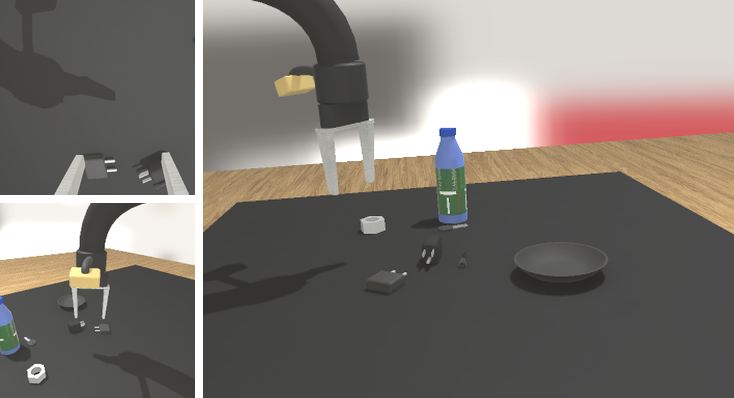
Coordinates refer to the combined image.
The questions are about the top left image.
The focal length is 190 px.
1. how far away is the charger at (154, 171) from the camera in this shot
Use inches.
Around 10.0 in.
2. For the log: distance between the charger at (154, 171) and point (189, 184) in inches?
Around 4.2 in.
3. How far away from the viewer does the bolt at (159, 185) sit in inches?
Around 11.4 in.
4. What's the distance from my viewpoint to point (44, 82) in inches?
Around 10.6 in.
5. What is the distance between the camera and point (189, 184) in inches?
Around 11.4 in.
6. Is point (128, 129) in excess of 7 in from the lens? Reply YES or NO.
YES.
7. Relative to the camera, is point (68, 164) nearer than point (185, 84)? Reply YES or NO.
NO.
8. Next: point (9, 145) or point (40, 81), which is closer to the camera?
Point (40, 81).
